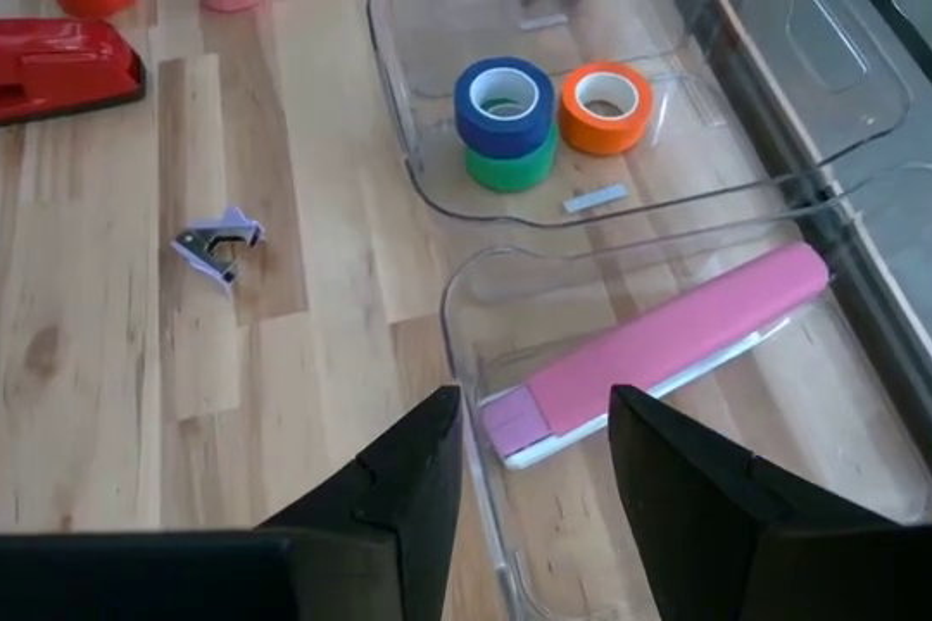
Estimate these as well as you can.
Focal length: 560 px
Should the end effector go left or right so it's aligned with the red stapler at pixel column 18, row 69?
Left.
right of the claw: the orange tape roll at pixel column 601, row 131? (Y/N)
Y.
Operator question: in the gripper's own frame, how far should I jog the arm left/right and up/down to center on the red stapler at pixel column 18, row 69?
To line the gripper up with the red stapler at pixel column 18, row 69 in its own frame, it should move 316 millimetres to the left and 76 millimetres up.
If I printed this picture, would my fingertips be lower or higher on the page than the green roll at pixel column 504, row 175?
In the picture, the fingertips appear lower than the green roll at pixel column 504, row 175.
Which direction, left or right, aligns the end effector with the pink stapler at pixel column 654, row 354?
Right.
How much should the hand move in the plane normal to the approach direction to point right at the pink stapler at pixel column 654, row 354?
Move 64 millimetres to the right and 52 millimetres down.
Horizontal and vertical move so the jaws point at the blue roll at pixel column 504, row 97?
Left by 1 millimetre, up by 58 millimetres.
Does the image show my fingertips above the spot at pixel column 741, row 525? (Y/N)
Y.
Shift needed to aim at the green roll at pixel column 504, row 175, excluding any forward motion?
Left by 1 millimetre, up by 11 millimetres.
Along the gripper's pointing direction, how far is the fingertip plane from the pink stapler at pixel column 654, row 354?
136 millimetres.
